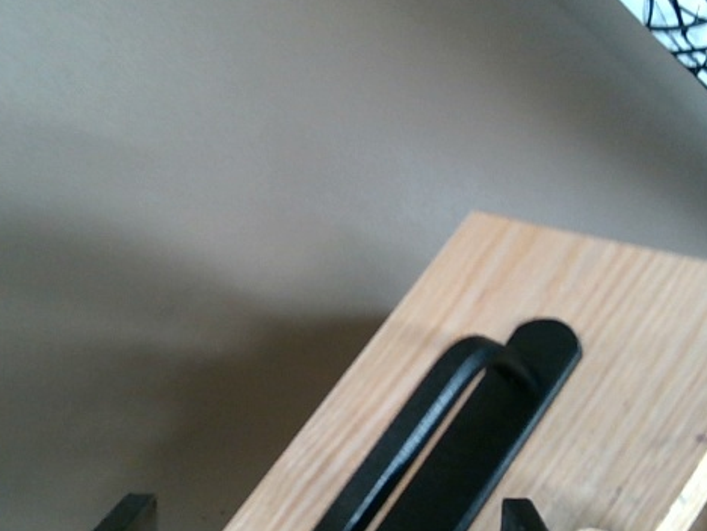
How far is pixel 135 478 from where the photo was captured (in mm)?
397

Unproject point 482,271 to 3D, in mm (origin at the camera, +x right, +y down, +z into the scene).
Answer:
(55, 3, 250)

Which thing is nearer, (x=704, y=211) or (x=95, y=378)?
(x=95, y=378)

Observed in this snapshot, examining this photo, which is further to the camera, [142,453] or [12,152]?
[142,453]

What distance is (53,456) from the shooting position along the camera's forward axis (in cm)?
36.5

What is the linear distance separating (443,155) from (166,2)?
0.227 metres

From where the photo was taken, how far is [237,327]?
0.411 meters

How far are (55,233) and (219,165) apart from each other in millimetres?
105

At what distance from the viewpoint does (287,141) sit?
399 millimetres

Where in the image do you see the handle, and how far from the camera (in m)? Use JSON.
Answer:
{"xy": [455, 430], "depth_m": 0.174}

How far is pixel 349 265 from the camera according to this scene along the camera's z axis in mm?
448

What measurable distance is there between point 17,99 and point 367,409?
0.820 ft

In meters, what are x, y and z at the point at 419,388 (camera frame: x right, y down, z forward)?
(0.020, 0.038, 0.178)

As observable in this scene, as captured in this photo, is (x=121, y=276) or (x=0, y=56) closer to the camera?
(x=0, y=56)

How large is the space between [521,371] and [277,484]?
102 mm

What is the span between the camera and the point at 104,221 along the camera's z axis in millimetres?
352

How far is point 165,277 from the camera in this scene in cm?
37.7

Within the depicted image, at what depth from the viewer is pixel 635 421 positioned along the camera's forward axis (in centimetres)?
17.3
